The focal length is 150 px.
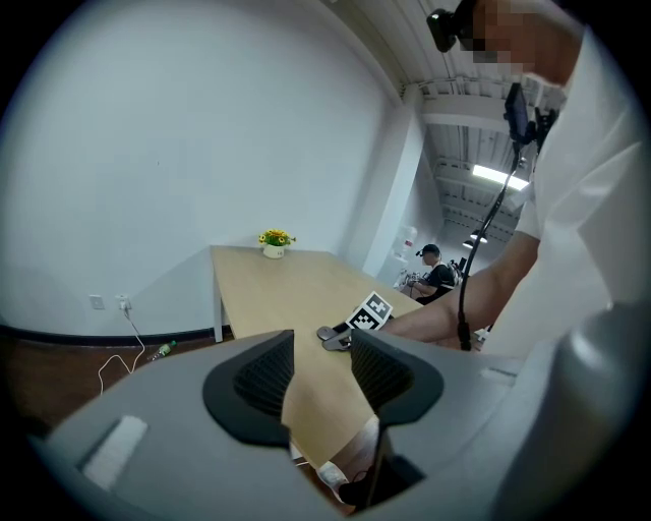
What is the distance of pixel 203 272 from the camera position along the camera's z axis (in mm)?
791

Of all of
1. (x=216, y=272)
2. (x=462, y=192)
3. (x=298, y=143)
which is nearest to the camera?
(x=216, y=272)

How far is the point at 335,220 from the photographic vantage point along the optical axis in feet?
4.605

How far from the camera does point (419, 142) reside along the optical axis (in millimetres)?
1485

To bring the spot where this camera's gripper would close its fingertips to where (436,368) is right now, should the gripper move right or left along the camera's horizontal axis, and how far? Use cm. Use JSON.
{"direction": "right", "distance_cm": 3.7}

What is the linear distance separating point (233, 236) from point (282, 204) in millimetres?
381

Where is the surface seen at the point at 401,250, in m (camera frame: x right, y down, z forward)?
(1.176, -0.129, 2.270)

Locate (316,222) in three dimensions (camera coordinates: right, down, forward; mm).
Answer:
(-80, -309, 1264)

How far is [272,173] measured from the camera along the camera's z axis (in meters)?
0.848

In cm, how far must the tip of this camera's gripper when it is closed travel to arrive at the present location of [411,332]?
29.3

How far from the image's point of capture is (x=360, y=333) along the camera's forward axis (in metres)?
0.096

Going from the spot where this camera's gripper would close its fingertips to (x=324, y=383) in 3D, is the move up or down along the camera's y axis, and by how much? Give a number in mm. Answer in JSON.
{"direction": "down", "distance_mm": 228}

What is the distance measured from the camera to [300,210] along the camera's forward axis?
3.631 ft

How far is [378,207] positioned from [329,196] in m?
0.605

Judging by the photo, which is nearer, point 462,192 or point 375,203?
point 375,203

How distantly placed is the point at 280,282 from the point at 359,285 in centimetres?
47.6

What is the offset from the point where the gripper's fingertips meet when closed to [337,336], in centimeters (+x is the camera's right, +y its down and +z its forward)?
(2.0, 14.9, 26.6)

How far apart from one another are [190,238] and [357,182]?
142.6 centimetres

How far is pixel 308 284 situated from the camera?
2.406 ft

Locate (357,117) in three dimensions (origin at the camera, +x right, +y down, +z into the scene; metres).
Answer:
(0.274, -1.245, 1.052)

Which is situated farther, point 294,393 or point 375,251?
point 375,251

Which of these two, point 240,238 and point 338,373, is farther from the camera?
point 240,238

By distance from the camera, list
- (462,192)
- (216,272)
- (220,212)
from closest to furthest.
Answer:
1. (216,272)
2. (220,212)
3. (462,192)

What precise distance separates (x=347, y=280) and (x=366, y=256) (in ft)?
2.572

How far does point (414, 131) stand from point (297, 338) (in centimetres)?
222.2

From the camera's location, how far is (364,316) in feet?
1.054

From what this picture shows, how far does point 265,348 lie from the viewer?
7.2 cm
